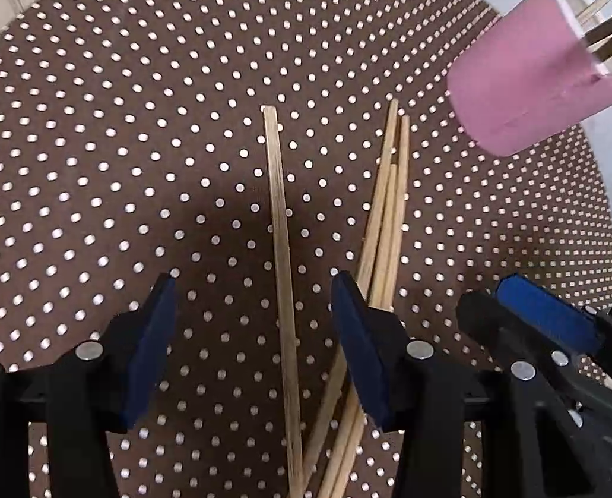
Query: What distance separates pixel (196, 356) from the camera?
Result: 15.2 cm
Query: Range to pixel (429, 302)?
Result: 19.2 cm
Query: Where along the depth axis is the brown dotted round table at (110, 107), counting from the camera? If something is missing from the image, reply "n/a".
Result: 14.7 cm
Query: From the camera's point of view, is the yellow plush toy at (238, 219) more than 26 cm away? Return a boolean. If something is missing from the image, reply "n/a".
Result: n/a
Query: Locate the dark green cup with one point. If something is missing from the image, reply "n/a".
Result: n/a
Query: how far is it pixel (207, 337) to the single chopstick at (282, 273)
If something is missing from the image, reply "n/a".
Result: 4.4 cm
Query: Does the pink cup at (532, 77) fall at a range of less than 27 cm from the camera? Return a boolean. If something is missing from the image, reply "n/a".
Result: true
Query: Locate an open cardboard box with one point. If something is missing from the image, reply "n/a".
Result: n/a
